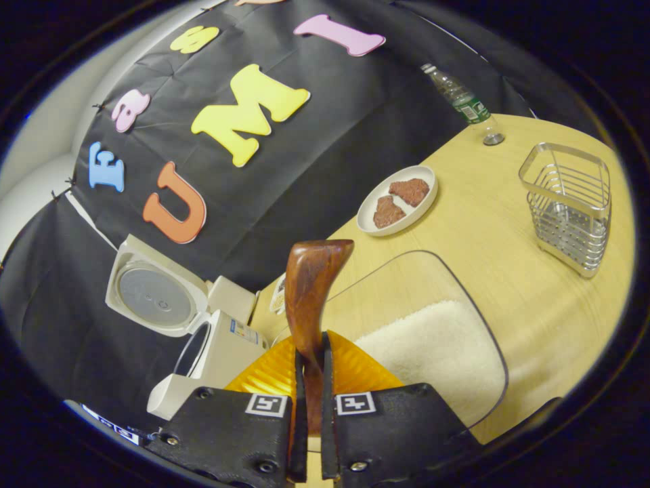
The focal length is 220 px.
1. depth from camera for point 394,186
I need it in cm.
Approximately 49.7 centimeters.
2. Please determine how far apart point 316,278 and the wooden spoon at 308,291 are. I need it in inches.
They're about 0.3 inches apart.
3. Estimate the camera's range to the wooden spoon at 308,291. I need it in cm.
Looks like 10.0 centimeters.
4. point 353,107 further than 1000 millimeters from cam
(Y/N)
N.
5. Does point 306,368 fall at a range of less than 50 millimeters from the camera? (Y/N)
N.
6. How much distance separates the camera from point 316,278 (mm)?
Roughly 98 millimeters from the viewpoint.
